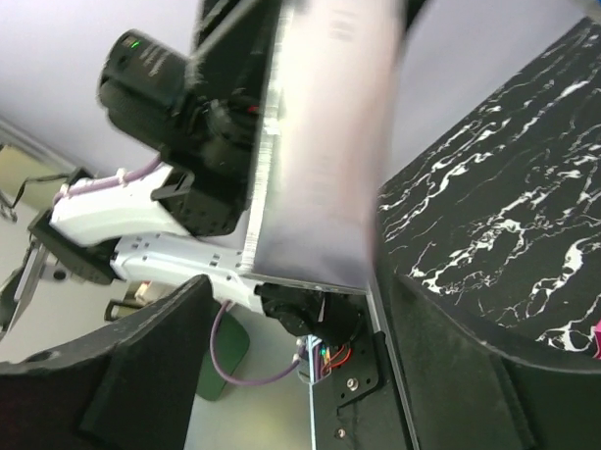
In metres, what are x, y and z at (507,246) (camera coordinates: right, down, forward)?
(0.221, 0.023, 0.407)

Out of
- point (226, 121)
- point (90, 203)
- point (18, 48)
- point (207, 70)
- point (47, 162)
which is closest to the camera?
point (207, 70)

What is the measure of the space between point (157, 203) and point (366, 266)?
0.254 meters

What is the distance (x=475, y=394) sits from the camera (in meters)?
0.074

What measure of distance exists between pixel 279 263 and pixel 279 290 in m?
0.325

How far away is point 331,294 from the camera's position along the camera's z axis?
48.4 cm

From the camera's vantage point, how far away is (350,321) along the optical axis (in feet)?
1.589

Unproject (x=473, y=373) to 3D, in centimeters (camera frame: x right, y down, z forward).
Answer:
(3.4, 2.9, 7.5)

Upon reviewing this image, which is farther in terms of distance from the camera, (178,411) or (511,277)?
(511,277)

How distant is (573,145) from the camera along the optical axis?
0.415 meters

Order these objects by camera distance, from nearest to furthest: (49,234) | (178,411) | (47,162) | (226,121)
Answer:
(178,411) → (226,121) → (49,234) → (47,162)

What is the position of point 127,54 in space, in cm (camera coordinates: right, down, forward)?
(-10.7, -10.6, 23.9)

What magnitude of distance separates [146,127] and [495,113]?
1.589ft

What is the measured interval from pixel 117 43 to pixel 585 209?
1.375 feet

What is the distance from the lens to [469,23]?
0.573m

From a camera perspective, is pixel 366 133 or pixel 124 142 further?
pixel 124 142

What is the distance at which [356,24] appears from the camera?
0.394 feet

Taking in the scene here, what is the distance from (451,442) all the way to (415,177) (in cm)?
55.4

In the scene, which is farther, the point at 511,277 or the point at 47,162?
the point at 47,162

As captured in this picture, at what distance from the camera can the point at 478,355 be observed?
0.239 ft

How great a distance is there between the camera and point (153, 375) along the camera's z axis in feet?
0.306

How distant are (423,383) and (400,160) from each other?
60.4 cm

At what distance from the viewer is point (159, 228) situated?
14.07 inches
